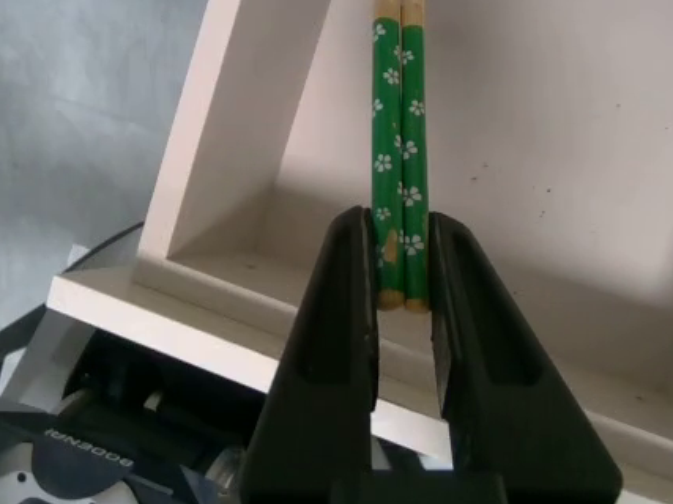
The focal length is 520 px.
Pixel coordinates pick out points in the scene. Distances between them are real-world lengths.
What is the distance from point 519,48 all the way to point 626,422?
0.910 ft

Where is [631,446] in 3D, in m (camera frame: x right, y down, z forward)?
(0.151, 0.100, 0.256)

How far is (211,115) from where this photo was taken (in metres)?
0.291

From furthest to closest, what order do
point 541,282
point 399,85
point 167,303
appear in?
point 541,282, point 167,303, point 399,85

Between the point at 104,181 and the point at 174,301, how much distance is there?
690 millimetres

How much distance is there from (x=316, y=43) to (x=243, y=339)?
0.800ft

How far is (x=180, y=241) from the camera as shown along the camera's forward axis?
302 millimetres

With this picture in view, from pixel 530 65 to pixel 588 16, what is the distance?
55 mm

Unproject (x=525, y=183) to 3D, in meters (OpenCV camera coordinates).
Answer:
(0.148, -0.053, 0.393)

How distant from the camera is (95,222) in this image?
906mm

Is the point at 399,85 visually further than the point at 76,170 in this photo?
No

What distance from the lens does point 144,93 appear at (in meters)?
0.862

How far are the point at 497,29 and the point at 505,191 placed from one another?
12.7cm

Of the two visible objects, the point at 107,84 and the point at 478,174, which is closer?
the point at 478,174

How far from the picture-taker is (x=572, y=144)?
0.382m

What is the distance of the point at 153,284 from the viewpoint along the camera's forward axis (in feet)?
0.974

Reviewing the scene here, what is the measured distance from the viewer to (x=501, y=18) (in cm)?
38.8

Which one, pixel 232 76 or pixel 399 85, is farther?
pixel 232 76

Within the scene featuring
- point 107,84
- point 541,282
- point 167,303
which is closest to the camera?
point 167,303

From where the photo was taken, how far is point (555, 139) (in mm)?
385

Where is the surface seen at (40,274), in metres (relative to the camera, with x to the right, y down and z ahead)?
(-0.540, 0.042, 0.958)

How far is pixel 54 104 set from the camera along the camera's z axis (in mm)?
902

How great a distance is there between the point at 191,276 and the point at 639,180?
0.326m
